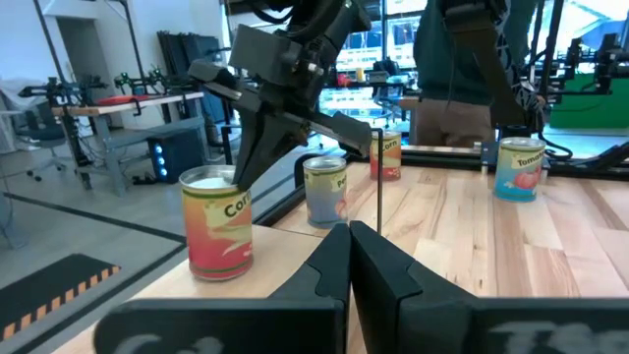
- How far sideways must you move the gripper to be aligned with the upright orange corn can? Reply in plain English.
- The sideways correction needed to align the end effector with the upright orange corn can is 4.4 inches left.
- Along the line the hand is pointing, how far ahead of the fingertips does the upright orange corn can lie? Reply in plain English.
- The forward offset of the upright orange corn can from the gripper's fingertips along the gripper's pointing direction is 7.5 inches.
